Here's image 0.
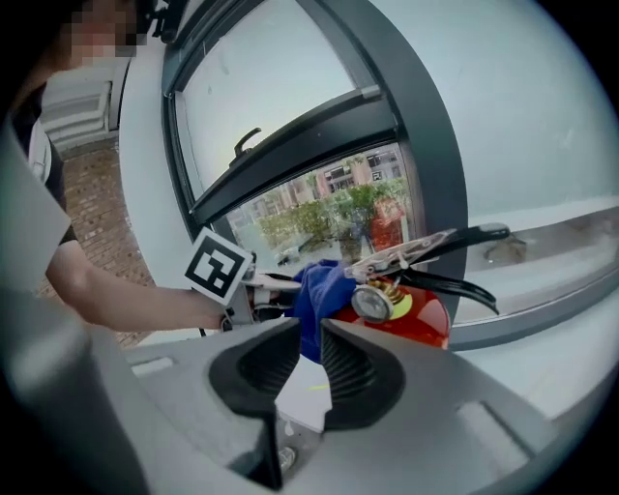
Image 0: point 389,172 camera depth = 0.306 m
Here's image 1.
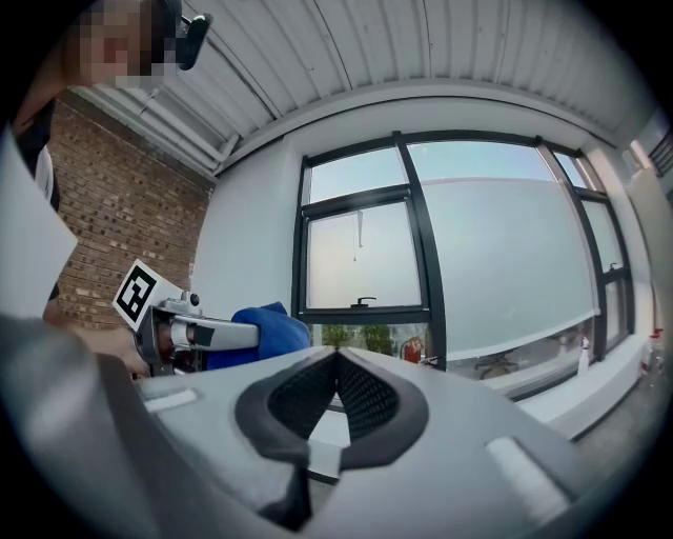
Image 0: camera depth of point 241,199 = 0.467 m
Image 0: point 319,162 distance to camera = 0.339 m
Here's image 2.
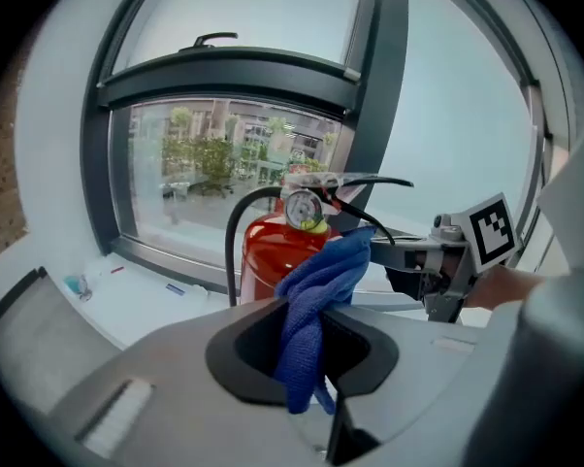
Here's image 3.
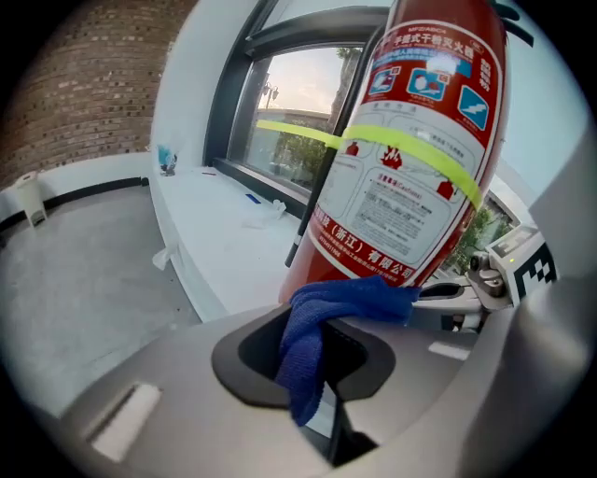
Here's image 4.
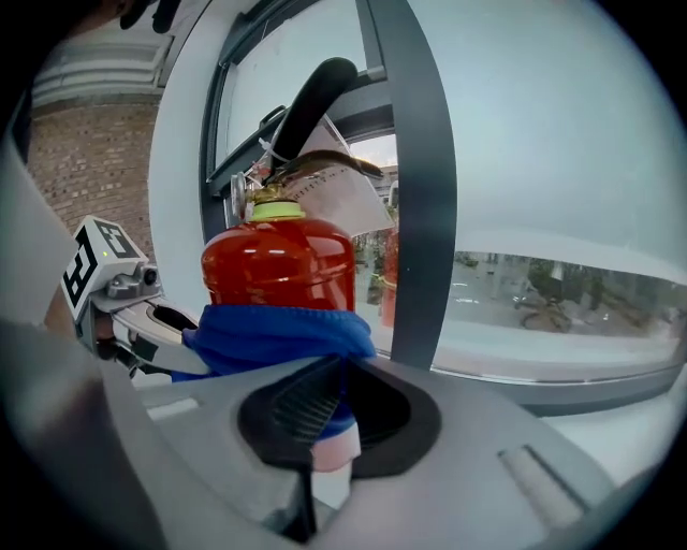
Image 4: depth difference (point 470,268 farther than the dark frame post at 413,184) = 0.104 m
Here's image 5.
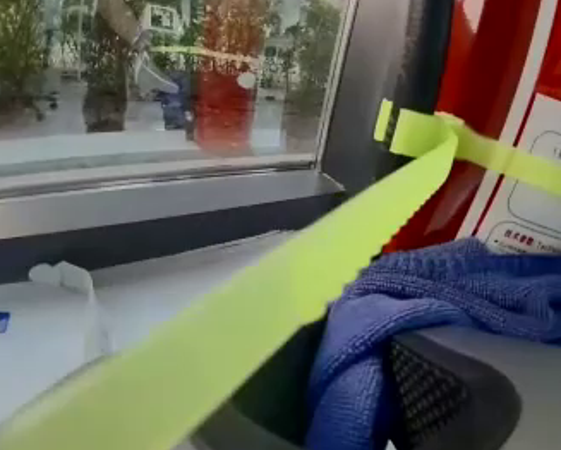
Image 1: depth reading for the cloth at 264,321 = 0.157 m
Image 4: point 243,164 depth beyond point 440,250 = 0.230 m
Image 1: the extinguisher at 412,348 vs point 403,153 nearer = the extinguisher at 412,348
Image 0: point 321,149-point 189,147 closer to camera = point 321,149
